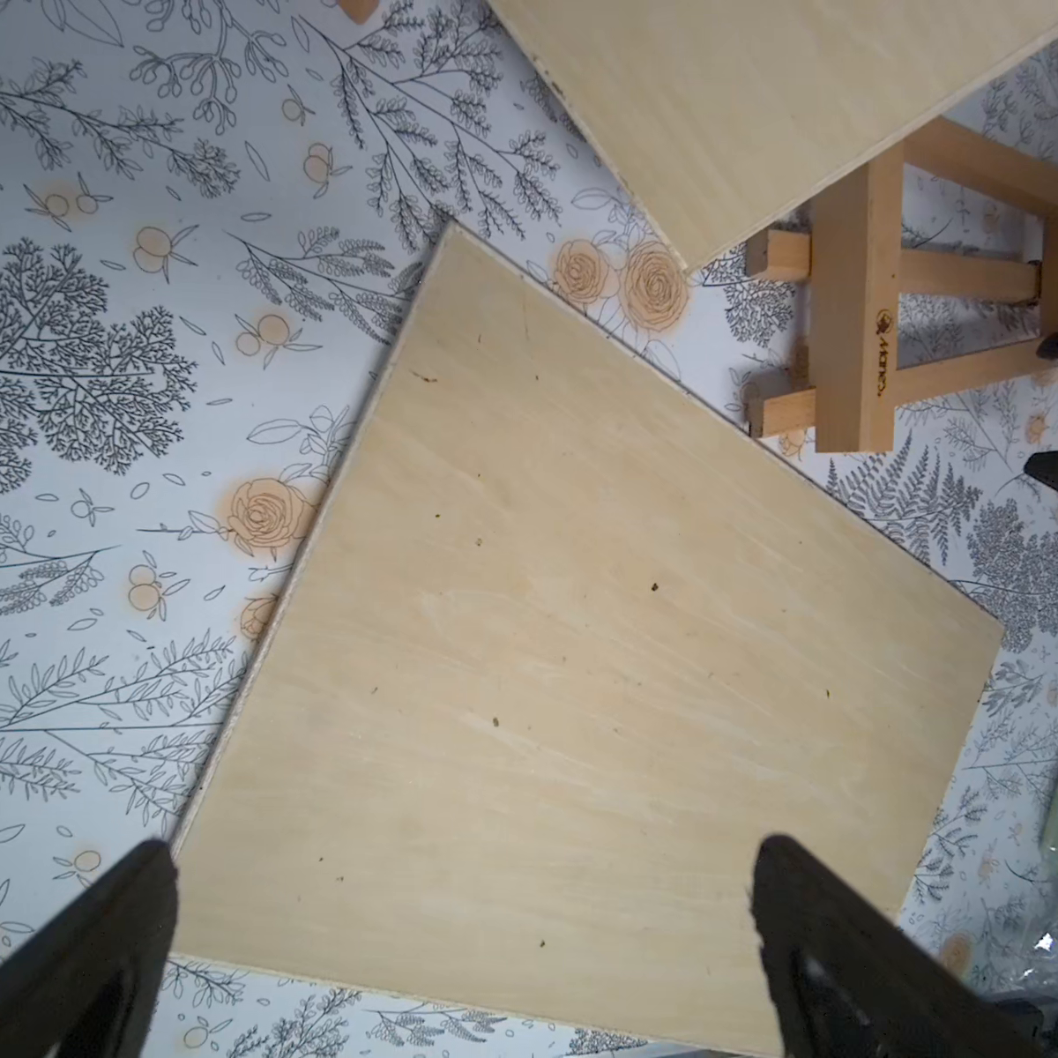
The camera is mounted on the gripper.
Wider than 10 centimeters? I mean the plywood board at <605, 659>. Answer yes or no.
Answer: Yes
